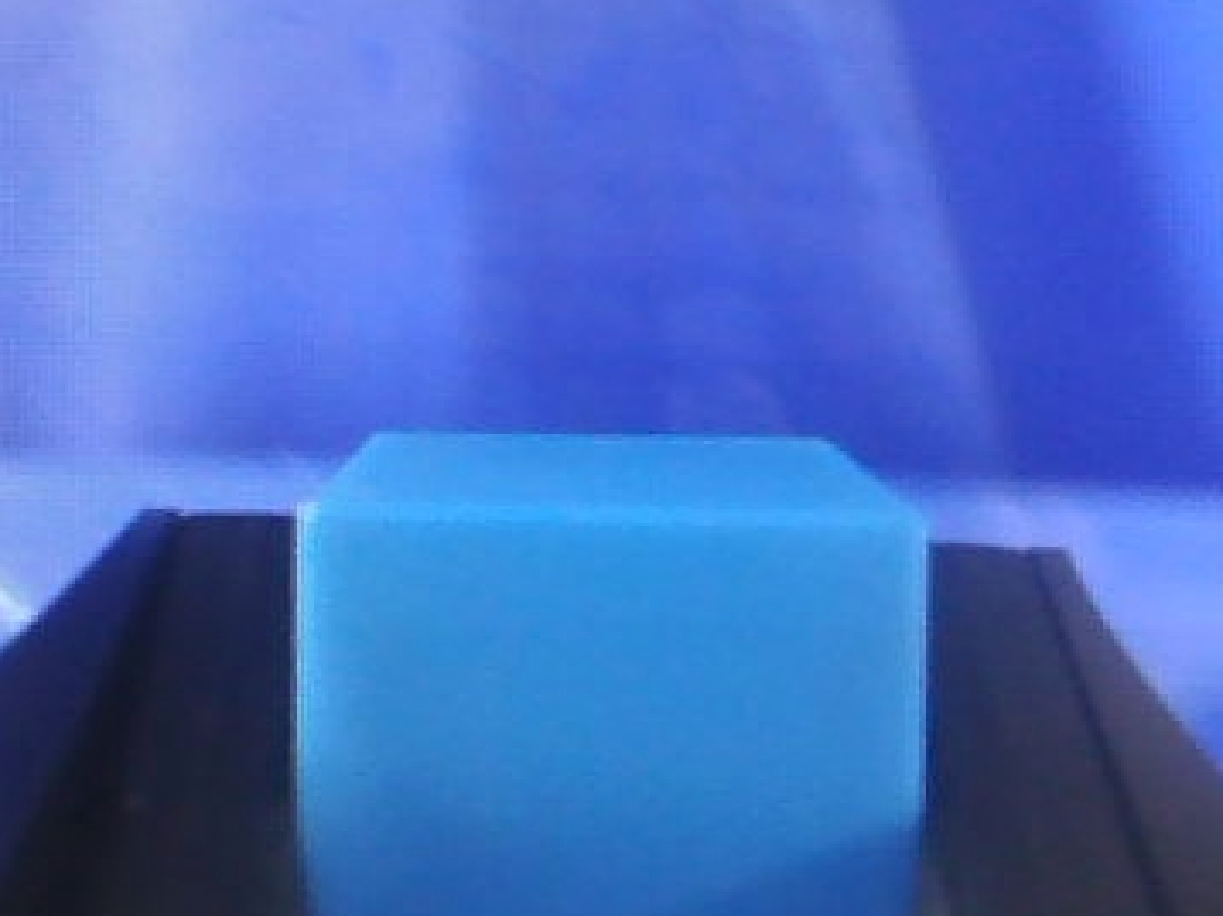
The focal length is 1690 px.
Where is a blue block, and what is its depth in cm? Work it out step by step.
Location: (613, 671)
Opposite edges: (297, 775), (919, 785)
Size in the image = √((919 − 297)² + (785 − 775)²) = 622 px
Physical size ≈ 3.3 cm
Depth = focal length × physical size ÷ size in the image = 1690 × 3.3 ÷ 622 = 9.0 cm
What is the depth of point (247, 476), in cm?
21.5
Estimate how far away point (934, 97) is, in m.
0.495
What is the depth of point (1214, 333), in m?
0.349
